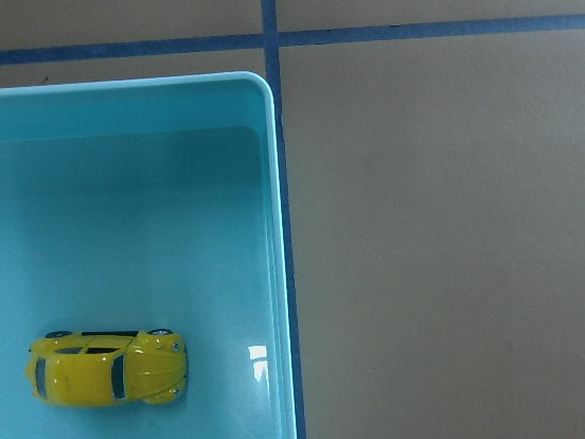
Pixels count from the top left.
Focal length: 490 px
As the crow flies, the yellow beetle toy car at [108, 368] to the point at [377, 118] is 9.8 in.
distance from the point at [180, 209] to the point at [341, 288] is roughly 5.1 in
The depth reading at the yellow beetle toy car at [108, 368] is 12.4 in.
